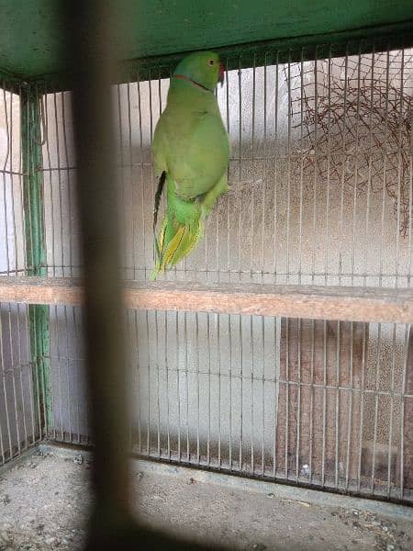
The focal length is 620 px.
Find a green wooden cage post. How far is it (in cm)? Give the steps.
Pixel: (37, 253)
Endpoints: (28, 85), (45, 435)
Span in pixels = √((45 - 28)² + (435 - 85)²) = 350 px
Actual span ≈ 51.5 cm
Depth = focal length · actual span / span in pixels = 620 · 51.5 / 350 = 91.2 cm
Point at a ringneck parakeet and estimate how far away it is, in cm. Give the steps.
Pixel: (189, 156)
Endpoints: (176, 263), (204, 51)
Span in pixels = √((204 - 176)² + (263 - 51)²) = 214 px
Actual span ≈ 23.2 cm
Depth = focal length · actual span / span in pixels = 620 · 23.2 / 214 = 67.2 cm
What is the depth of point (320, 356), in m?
0.83
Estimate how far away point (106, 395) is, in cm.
36.5
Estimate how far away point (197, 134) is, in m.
0.66
